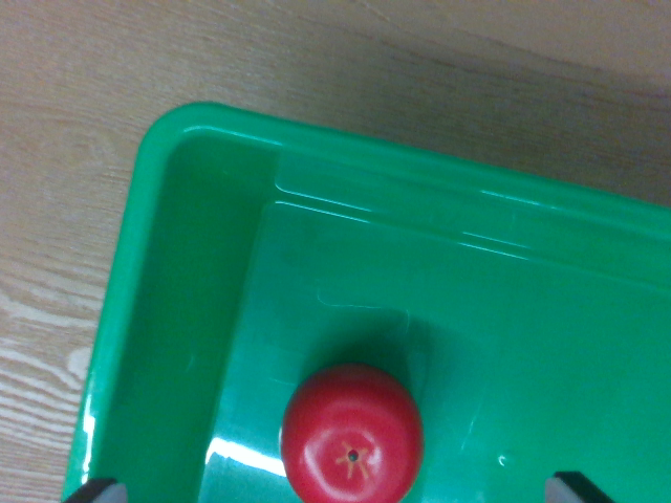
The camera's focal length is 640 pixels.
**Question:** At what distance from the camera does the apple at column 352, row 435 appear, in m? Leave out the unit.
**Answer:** 0.309

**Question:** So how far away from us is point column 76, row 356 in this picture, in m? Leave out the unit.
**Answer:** 0.387

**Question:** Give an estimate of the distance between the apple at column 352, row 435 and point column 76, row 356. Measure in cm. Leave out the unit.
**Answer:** 18.4

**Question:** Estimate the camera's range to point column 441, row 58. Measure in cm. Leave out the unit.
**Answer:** 36.2

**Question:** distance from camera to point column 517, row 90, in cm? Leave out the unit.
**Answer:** 36.2

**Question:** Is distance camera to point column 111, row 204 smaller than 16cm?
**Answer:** No

